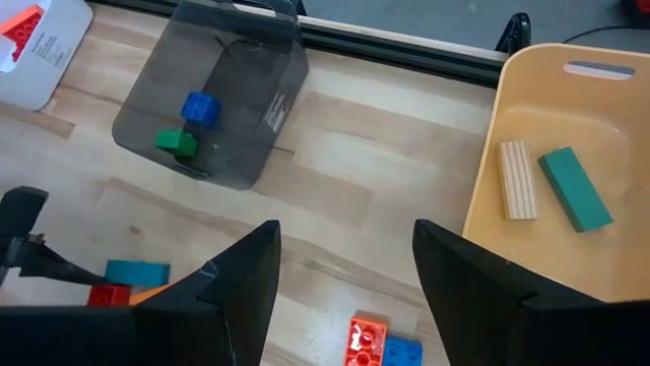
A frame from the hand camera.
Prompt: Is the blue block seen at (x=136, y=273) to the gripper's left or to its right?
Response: Pretty sure it's left.

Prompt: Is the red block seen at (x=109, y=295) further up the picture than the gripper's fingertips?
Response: No.

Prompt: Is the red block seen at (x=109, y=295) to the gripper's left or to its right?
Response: Pretty sure it's left.

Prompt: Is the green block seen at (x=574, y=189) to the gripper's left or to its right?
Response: Pretty sure it's right.

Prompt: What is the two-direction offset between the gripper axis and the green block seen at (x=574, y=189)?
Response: To center the green block seen at (x=574, y=189) on the tool axis, the gripper moves 0.206 m to the right and 0.050 m down.

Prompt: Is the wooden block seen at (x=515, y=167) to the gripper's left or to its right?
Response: Pretty sure it's right.

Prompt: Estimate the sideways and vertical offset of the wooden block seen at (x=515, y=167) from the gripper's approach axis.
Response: You'd move 0.164 m to the right and 0.037 m down.

